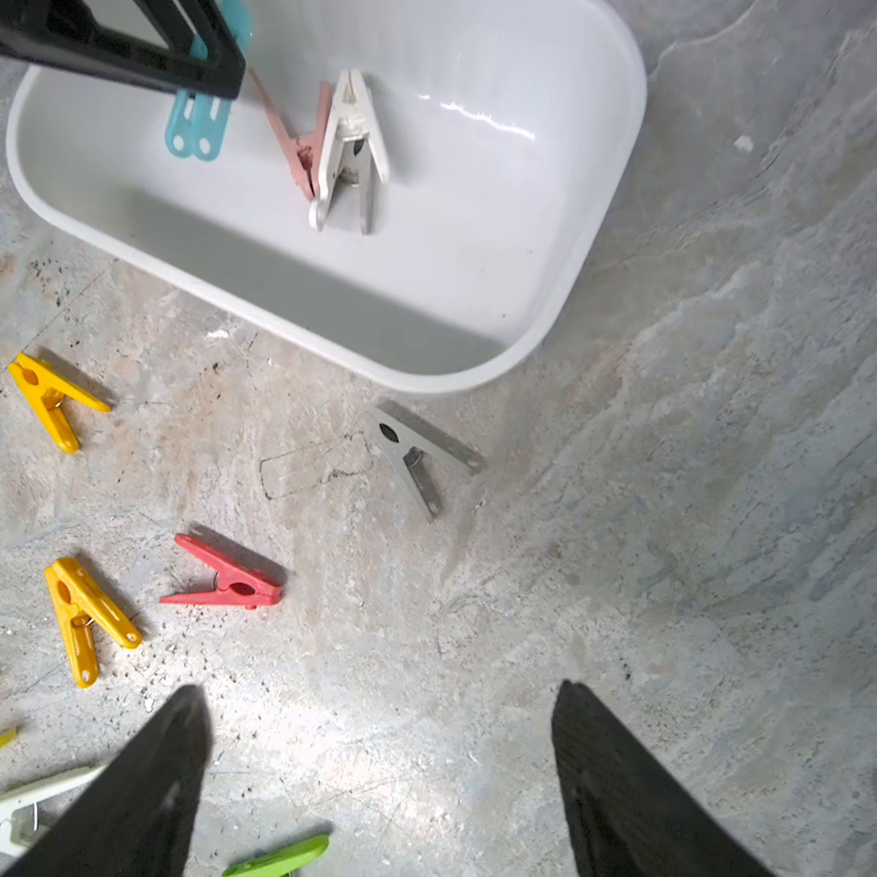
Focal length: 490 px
1. Want the pink clothespin near x=301, y=150 closer to the image centre? Push it from which side, right or left?
1: left
2: right
1
2. To blur out the red peg for privacy, which half of the image can stay sharp, right or left?
1: left
2: right
2
3. The arm sets a ruler down so it separates the grey clothespin near x=403, y=443 from the red peg. Which side of the ruler is the grey clothespin near x=403, y=443 on in the image, left or right?
1: left
2: right
2
4. If x were measured rightward from the left edge, which of the pink clothespin near x=301, y=150 and the image centre would have the higher x, the object or the centre?
1: the object
2: the centre
2
5. If pixels are streamed from the bottom row upward, does the grey clothespin near x=403, y=443 arrive before the red peg?
1: yes
2: no
2
